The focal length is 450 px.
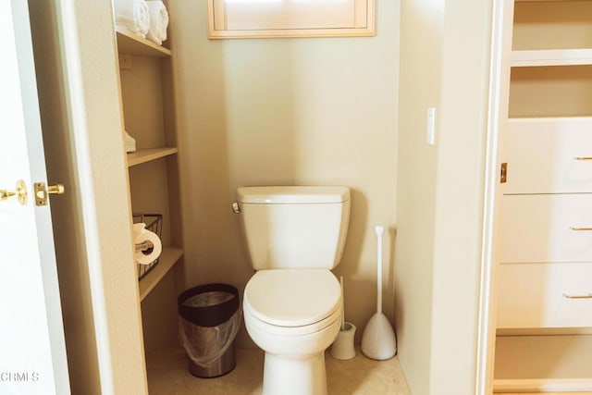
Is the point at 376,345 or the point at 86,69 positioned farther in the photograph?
the point at 376,345

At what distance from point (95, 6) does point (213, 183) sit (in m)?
1.04

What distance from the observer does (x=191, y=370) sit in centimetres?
197

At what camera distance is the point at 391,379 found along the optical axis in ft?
6.24

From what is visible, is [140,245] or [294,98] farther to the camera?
[294,98]

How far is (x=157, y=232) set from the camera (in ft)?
6.60

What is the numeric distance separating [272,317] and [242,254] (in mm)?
677

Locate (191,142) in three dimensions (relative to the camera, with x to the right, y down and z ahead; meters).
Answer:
(-0.48, -0.25, 2.05)

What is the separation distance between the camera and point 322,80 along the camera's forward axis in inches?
79.0

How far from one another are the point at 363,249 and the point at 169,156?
1.01 metres

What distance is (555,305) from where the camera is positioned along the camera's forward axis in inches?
69.5

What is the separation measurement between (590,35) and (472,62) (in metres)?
1.08

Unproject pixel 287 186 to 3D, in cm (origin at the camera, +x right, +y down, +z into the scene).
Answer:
(-4, -5, 205)

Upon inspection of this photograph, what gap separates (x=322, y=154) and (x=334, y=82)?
324 millimetres

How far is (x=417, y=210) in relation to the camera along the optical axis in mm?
1686

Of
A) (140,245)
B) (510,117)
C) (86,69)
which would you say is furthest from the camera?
(510,117)

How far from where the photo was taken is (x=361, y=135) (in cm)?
204

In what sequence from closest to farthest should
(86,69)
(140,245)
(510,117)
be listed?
1. (86,69)
2. (140,245)
3. (510,117)

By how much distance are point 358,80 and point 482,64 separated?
29.8 inches

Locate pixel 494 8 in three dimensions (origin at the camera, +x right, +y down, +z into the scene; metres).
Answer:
(0.56, -0.54, 1.26)

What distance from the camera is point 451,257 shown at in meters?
1.42

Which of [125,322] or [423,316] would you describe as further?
[423,316]

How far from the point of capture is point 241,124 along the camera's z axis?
204 centimetres
